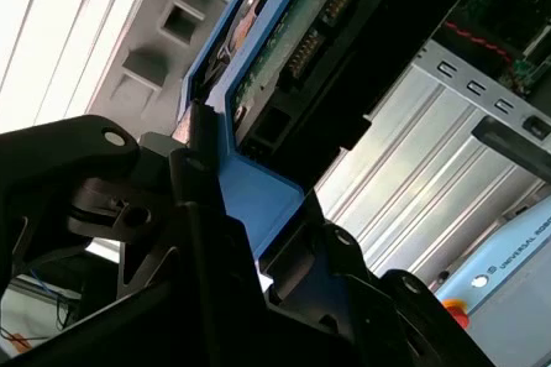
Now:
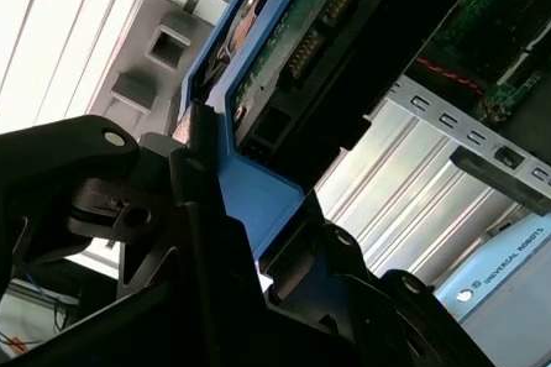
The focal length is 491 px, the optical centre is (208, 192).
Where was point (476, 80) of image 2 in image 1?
[504, 46]
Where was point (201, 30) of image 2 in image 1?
[215, 6]
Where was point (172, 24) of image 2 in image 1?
out of view
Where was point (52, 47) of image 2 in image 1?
[61, 24]
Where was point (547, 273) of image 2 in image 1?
out of view
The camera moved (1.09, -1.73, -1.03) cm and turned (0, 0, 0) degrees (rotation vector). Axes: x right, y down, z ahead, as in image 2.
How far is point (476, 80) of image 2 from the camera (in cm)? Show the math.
In image 1: (504, 46)
Lens distortion: small
Corrected for the turn = (504, 46) rotated by (0, 0, 0) degrees = (504, 46)
Shift in y = 46 − 80 = -34 px
Pixels from centre = 46 − 192 = -146 px
Depth = (focal length × move down − pixels from centre × move ahead) / shift = (491 × (-1.73) − (-146) × (-1.03)) / (-34) = (-849.43 − 150.38) / (-34) = -999.81 / (-34) = 29.4 cm
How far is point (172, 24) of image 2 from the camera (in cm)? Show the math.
In image 1: out of view, so can't triangulate
Depth by eye ≈ 39.3 cm
